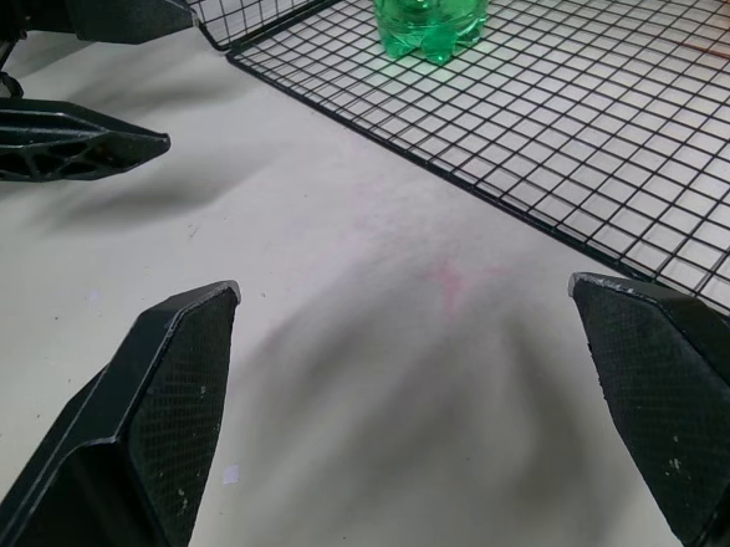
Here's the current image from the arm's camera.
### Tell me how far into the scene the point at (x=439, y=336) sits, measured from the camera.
about 157 millimeters

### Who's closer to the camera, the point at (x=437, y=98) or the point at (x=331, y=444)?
the point at (x=331, y=444)

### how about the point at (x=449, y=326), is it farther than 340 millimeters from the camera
no

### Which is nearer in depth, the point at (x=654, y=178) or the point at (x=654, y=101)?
the point at (x=654, y=178)

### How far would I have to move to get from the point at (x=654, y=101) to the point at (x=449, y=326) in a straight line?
about 153 millimeters

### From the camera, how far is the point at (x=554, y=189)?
about 193 millimeters

